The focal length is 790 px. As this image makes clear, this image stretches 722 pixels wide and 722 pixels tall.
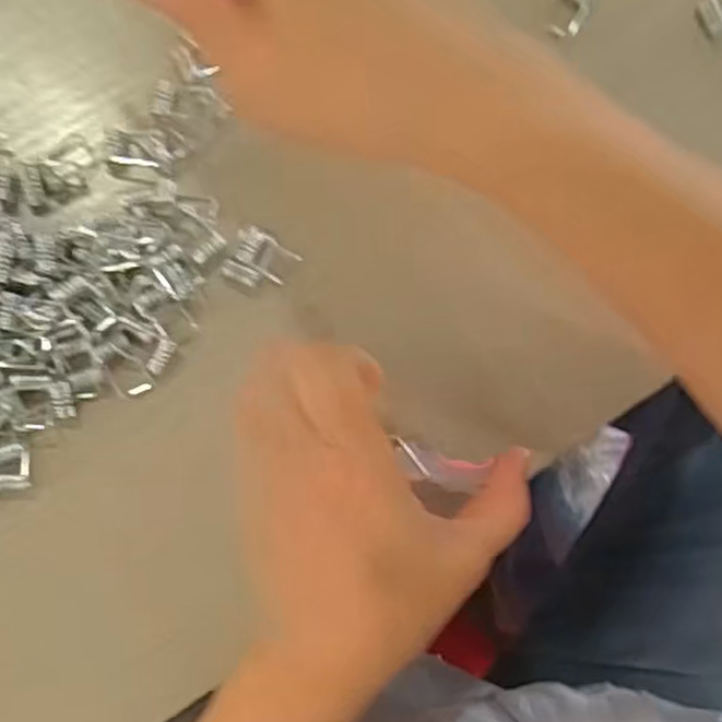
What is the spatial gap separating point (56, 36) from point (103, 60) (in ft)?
0.064

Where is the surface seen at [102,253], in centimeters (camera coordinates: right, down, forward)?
(-9.8, -3.7, 30.7)

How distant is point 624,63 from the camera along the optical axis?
372 millimetres

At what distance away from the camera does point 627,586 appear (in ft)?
1.382

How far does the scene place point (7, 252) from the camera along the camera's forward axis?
294mm

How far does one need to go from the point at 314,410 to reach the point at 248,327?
0.074m

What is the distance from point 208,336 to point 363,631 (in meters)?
0.132

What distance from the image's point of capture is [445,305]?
0.322m

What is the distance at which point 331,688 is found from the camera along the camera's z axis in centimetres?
23.9

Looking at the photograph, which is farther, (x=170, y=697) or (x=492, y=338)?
(x=492, y=338)

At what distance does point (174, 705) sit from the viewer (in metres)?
0.281

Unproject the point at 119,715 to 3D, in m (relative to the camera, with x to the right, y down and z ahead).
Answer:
(-0.093, 0.136, 0.279)

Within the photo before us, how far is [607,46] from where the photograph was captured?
14.57 inches

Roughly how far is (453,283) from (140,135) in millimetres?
134

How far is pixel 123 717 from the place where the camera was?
11.00 inches

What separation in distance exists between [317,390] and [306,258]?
0.270 ft

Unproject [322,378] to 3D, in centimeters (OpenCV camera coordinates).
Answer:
(-1.3, 0.7, 25.6)

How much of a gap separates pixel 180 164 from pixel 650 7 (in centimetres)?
21.0

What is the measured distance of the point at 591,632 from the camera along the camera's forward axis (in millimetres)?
433
